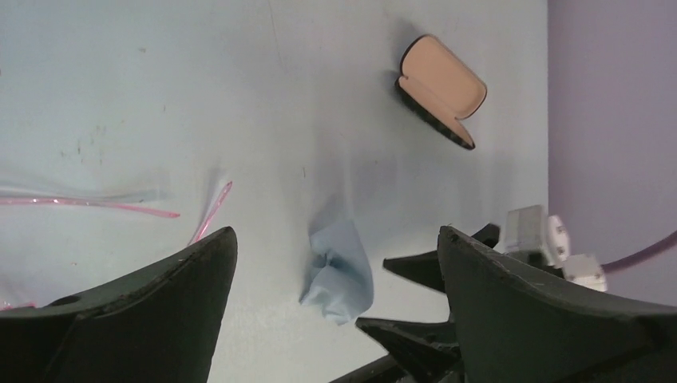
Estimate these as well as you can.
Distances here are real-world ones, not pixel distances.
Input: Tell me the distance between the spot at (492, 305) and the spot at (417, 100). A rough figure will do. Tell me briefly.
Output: I'd say 37 centimeters.
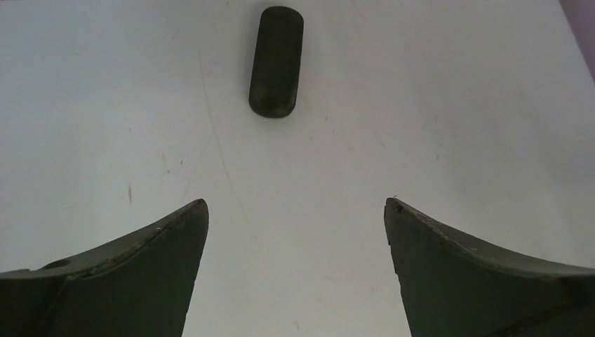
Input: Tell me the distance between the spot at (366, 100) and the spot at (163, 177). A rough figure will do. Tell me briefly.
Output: I'd say 30 centimeters.
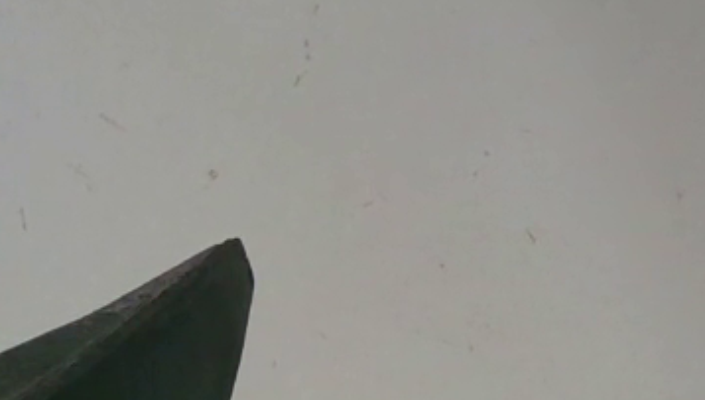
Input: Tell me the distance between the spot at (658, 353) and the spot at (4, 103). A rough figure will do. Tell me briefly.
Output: I'd say 32 centimeters.
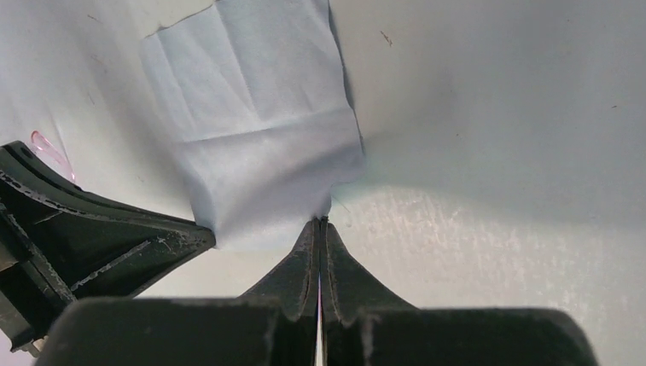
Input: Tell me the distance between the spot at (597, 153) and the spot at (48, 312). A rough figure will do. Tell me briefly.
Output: I'd say 25 centimeters.
